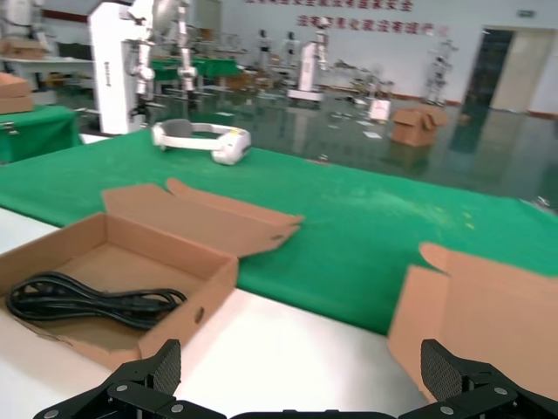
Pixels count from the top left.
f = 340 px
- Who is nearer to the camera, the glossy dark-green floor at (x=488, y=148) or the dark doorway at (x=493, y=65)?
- Pretty sure it's the glossy dark-green floor.
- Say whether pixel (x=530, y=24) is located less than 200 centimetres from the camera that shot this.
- No
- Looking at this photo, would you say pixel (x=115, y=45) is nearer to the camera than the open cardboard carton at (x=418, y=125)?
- Yes
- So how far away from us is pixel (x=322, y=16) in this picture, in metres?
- Looks like 5.459 metres.
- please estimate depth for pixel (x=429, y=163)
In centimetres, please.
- About 319.5 centimetres from the camera.
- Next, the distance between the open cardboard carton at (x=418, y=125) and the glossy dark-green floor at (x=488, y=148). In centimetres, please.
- Roughly 108.1 centimetres.
